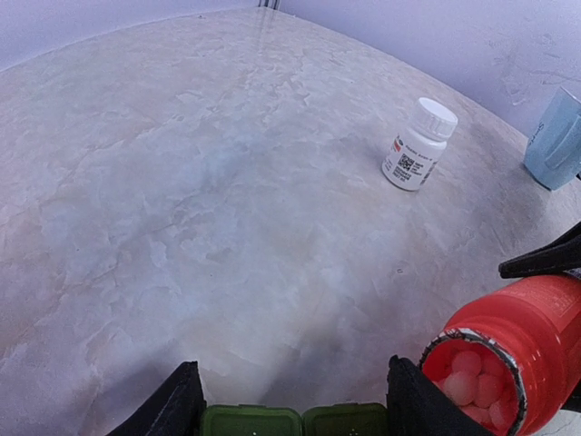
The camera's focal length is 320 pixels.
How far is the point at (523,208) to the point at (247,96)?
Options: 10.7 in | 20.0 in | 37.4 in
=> 10.7 in
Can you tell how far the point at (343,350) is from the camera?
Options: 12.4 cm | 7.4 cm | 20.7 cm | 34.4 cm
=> 12.4 cm
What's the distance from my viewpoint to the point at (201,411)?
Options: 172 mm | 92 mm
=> 92 mm
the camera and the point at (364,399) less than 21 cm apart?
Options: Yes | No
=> Yes
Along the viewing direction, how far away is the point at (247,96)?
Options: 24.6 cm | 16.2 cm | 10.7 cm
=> 24.6 cm
